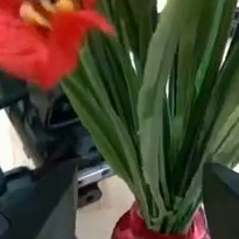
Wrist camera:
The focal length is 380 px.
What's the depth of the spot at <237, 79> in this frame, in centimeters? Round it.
11 centimeters

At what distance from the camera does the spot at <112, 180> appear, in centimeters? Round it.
36 centimeters

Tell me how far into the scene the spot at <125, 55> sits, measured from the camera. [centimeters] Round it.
11 centimeters

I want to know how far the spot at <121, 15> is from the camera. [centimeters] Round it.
11 centimeters

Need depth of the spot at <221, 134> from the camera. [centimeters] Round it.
12 centimeters

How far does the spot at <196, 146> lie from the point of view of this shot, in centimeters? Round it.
12 centimeters

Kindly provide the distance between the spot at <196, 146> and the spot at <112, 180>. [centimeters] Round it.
24 centimeters

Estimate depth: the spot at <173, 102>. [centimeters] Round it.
12 centimeters

